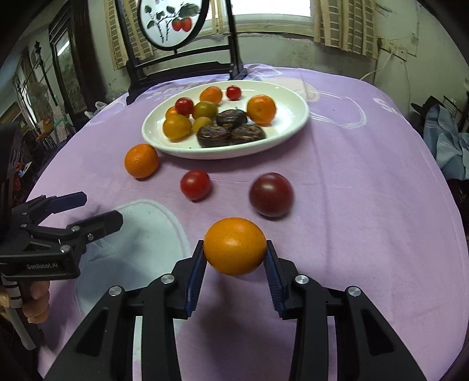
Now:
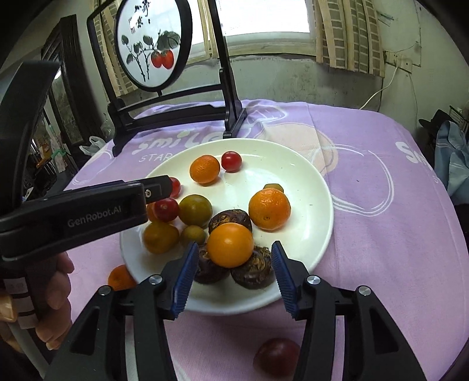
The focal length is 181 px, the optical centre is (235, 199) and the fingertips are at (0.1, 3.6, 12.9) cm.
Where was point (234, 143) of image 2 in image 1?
[236, 82]
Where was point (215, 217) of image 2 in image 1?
[220, 113]
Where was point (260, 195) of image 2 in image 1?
[254, 98]
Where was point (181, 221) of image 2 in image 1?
[193, 118]
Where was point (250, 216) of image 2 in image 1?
[247, 112]
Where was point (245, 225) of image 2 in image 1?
[243, 116]
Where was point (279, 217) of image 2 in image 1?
[268, 111]
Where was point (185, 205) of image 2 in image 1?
[198, 106]
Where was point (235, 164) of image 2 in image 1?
[236, 94]
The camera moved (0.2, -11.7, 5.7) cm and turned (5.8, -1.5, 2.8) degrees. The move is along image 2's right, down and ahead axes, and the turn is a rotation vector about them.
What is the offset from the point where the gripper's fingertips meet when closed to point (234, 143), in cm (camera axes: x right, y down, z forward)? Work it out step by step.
In image 1: (236, 82)
Lens distortion: too large to triangulate
Estimated depth ~ 28.5 cm
Right of the camera ~ -0.2 cm
Down from the camera ~ -9.2 cm
Offset = (right, down, depth) - fingertips = (-0.2, -9.2, 28.5) - (0.1, 3.6, 12.9) = (-0.3, -12.8, 15.6) cm
Between the fingers? no
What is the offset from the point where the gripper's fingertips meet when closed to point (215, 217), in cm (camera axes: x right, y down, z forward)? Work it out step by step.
In image 1: (220, 113)
Lens distortion: too large to triangulate
Estimated depth ~ 18.8 cm
Right of the camera = (x - centre x) * depth / focal length = (215 - 235) * 18.8 / 181 = -2.1 cm
Down from the camera = (y - centre y) * depth / focal length = (217 - 199) * 18.8 / 181 = 1.9 cm
Offset = (right, down, depth) - fingertips = (-2.1, 1.9, 18.8) - (0.1, 3.6, 12.9) = (-2.2, -1.7, 5.9) cm
Between the fingers? no
